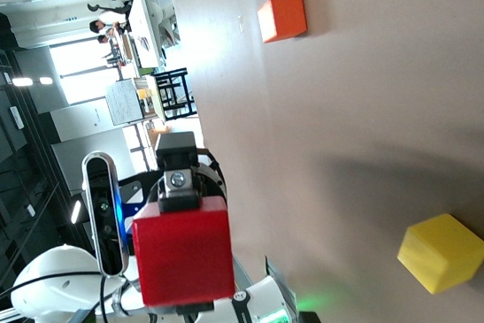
Is the red block at pixel (x=183, y=254)'s pixel column index in the image higher than the yellow cube at pixel (x=442, y=252)'s? -> No.
In the camera image, which way does the gripper travel when it goes straight from the yellow cube at pixel (x=442, y=252) over to the red block at pixel (x=183, y=254): right or left? -> Left.
